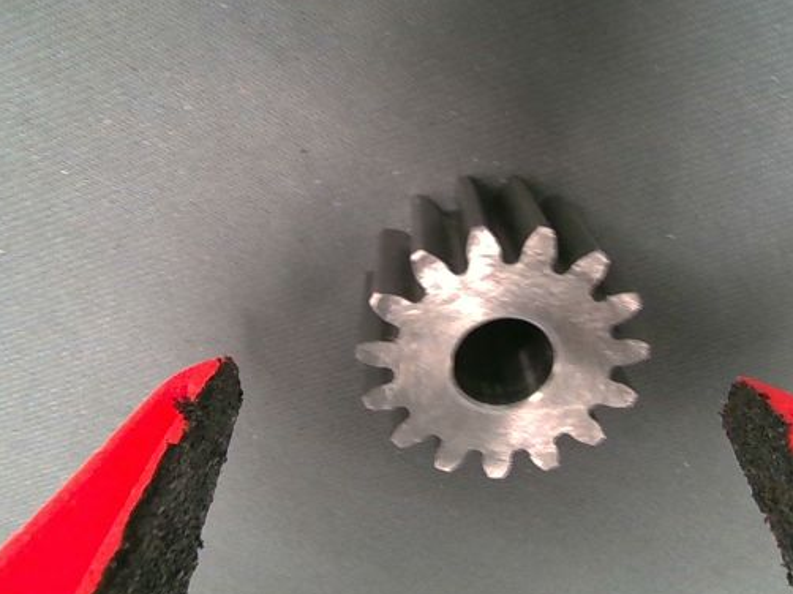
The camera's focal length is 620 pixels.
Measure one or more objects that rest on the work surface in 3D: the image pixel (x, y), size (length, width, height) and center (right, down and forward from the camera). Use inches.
1. silver metal gear: [539, 354], [1.5, 1.5, 1.0], [0.6, 0.1, 3.8] in

